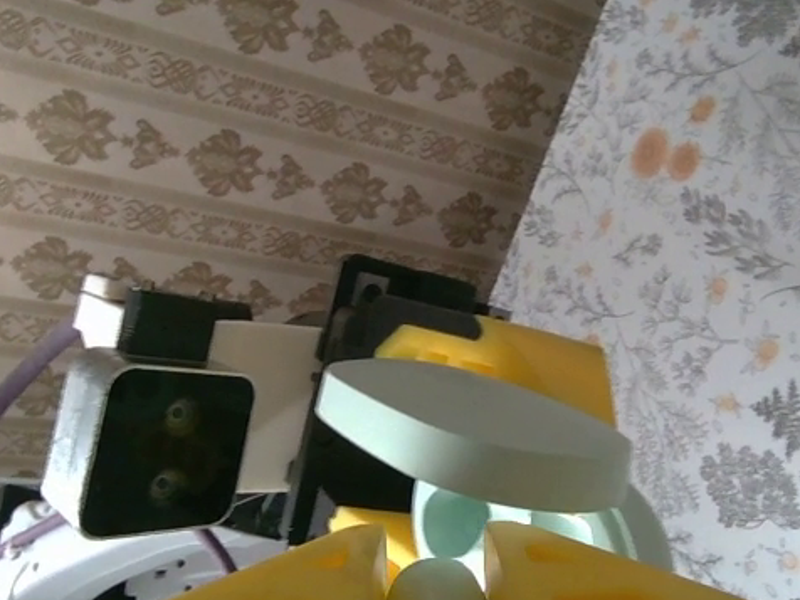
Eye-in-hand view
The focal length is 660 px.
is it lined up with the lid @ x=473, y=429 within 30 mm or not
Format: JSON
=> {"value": true}
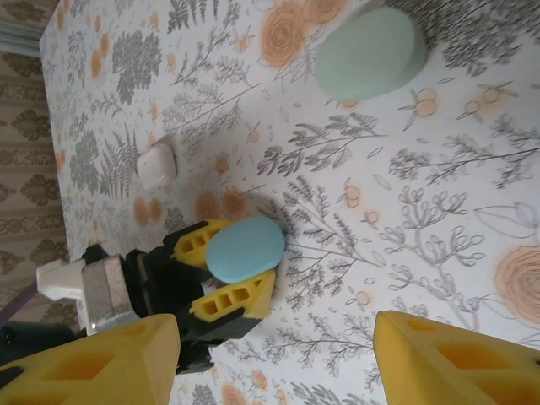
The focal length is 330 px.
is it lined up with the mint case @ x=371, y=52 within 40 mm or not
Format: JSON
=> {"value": false}
